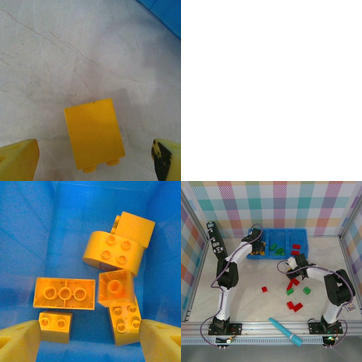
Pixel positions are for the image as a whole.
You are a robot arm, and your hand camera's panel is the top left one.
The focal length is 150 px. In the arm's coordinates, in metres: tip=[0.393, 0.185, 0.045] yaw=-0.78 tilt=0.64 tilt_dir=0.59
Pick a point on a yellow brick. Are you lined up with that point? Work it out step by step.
Yellow brick: pixel (93, 134)
Going straight down, the gripper lands at: (95, 146)
Offset right in the picture ≈ -0.001 m
Offset up in the picture ≈ 0.008 m
Picture right, in the arm's axes = (cos(yaw), sin(yaw)) = (cos(-0.78), sin(-0.78)) = (0.711, -0.703)
Picture up, in the arm's axes = (-sin(yaw), cos(yaw)) = (0.703, 0.711)
Move = offset right · picture right + offset up · picture up = -0.001 · (0.711, -0.703) + 0.008 · (0.703, 0.711) = (0.005, 0.006) m
New position = tip + move = (0.393, 0.185) + (0.005, 0.006) = (0.398, 0.191) m
Length of the move = √(0.005² + 0.006²) = 0.008 m
Lined up (within 0.02 m)? 0.008 < 0.02, so yes
